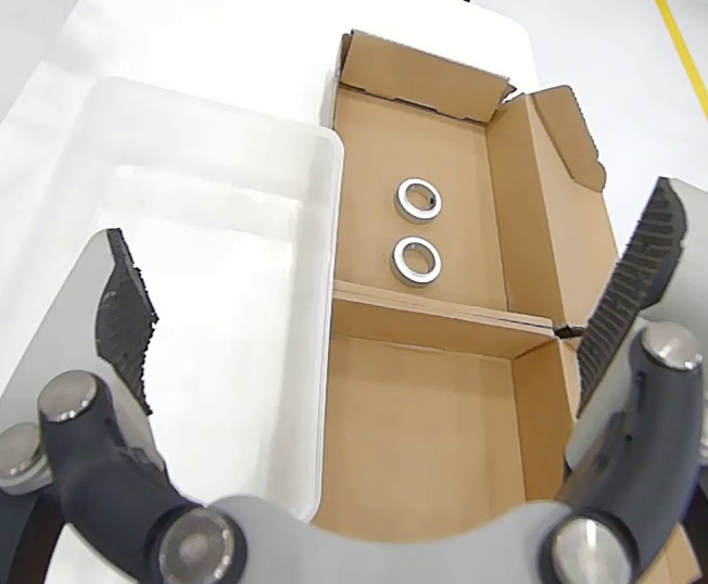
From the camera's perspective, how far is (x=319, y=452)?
13.26 inches

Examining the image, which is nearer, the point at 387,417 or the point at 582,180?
the point at 387,417

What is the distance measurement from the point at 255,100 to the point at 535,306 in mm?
363

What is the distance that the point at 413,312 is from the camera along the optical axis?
42.8 centimetres

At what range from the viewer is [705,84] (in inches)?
89.94

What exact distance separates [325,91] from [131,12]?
0.750 ft

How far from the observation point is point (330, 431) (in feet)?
1.428

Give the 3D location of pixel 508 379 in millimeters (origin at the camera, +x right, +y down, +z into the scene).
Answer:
(140, 82, 502)

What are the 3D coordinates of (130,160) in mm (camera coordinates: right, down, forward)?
(-203, -117, 471)

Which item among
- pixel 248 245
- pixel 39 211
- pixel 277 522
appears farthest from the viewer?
pixel 248 245

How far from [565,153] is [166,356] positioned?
0.562 meters

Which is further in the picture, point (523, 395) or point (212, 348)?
point (523, 395)

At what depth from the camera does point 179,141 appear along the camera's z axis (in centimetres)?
45.7

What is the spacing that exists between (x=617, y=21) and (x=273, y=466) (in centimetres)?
273.9

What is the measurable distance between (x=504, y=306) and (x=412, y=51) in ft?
1.000

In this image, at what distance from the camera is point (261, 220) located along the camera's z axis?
0.493m

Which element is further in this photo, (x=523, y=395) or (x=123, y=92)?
(x=523, y=395)

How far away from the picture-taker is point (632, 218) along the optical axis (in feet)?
5.599

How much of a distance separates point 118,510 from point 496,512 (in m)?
0.431

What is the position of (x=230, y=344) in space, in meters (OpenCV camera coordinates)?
(-0.102, 0.040, 0.441)

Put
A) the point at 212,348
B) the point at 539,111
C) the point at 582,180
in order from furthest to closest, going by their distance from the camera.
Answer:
1. the point at 582,180
2. the point at 539,111
3. the point at 212,348

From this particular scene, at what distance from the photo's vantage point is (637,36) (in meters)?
2.292

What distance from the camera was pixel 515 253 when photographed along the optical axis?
1.791 ft
